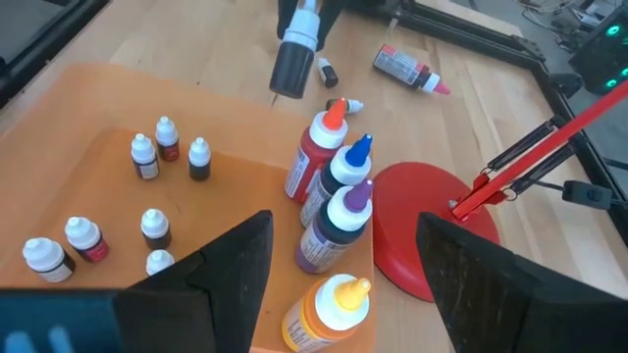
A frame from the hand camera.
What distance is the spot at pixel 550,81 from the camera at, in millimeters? About 580 mm from the camera.
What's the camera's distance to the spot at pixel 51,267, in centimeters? It's about 19.8 cm away.
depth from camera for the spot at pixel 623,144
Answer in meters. Roughly 2.075 m from the viewpoint.
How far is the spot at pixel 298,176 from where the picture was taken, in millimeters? It's about 282 mm away.
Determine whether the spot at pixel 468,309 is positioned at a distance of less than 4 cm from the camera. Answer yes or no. no
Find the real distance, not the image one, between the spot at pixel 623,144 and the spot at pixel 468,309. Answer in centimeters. Straight line: 284.3 cm.
